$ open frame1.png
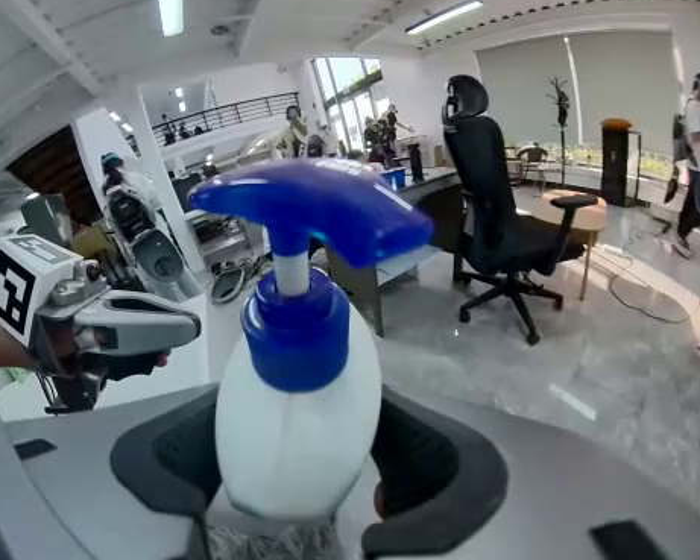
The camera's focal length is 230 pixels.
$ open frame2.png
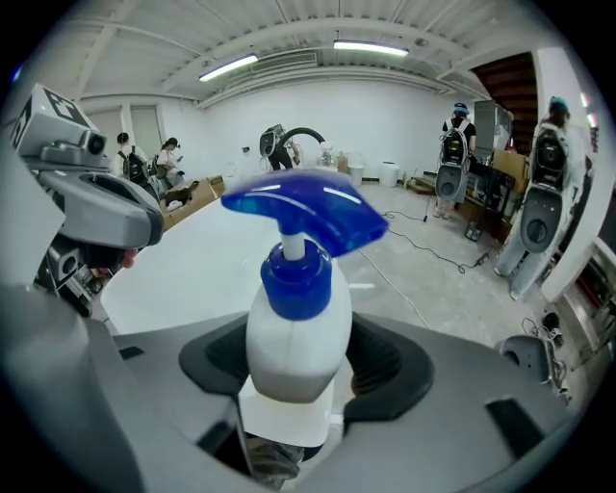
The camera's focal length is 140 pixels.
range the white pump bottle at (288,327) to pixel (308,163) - 3.68 metres.
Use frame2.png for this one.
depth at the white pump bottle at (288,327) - 0.07 metres.
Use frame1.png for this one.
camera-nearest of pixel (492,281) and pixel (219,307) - Pixel (492,281).
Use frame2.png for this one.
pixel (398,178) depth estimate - 3.04 metres.
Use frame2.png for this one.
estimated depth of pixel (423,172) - 2.87 metres.
